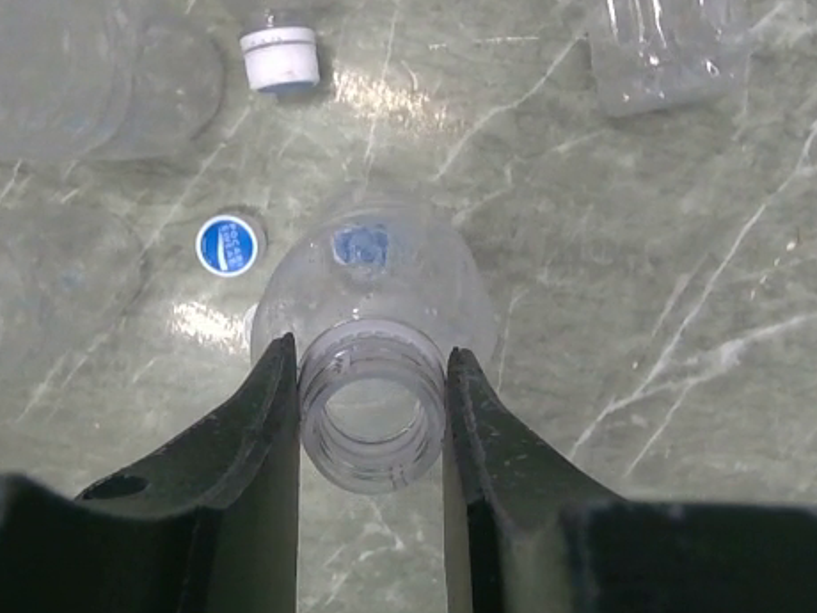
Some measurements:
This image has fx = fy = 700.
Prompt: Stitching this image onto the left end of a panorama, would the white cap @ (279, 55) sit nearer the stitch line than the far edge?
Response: no

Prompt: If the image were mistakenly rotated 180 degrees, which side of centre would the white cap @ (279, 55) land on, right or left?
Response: right

